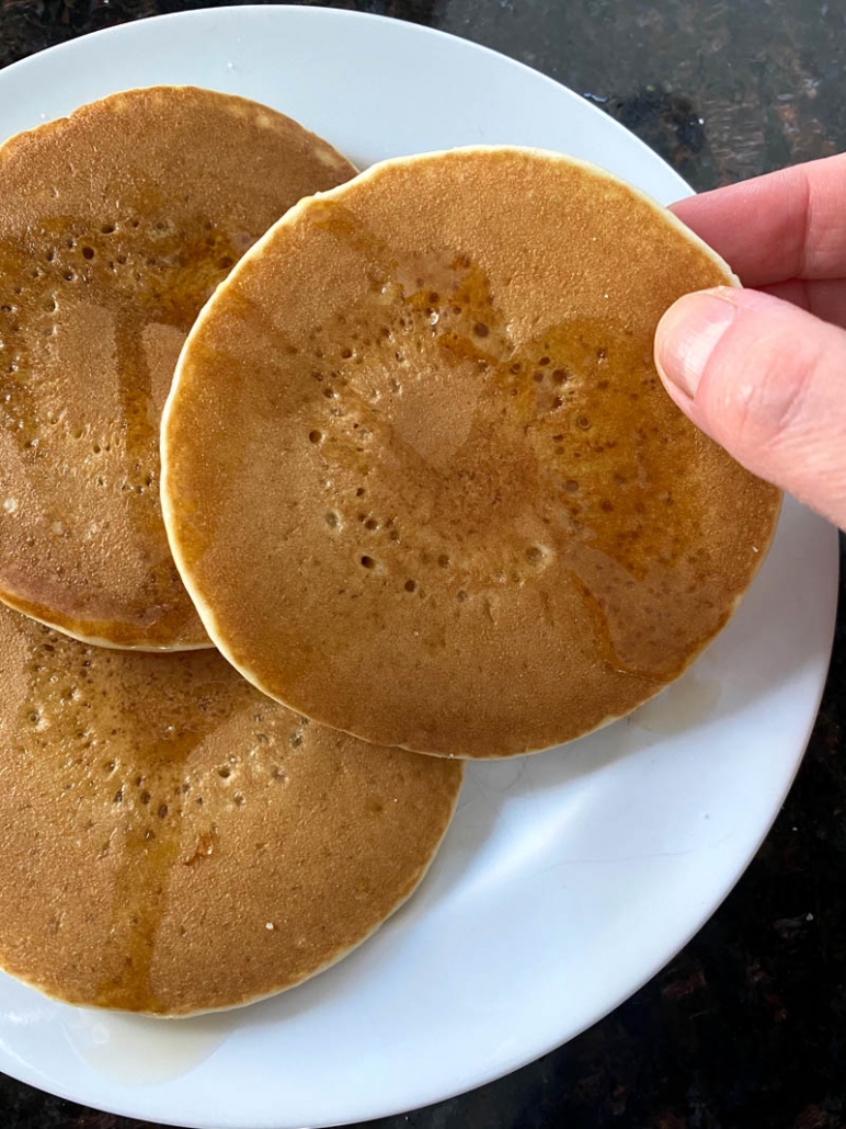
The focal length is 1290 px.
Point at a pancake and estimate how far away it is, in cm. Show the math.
Pixel: (456, 459)
Endpoints: (424, 157), (488, 753)
Size in the image = sqrt((488 - 424)^2 + (753 - 157)^2) = 599 px
Physical size: about 10.3 cm
Depth = focal length * physical size / size in the image = 1290 * 10.3 / 599 = 22.2 cm
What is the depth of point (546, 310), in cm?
22.0
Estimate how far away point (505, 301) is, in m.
0.220
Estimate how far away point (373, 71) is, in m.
0.251
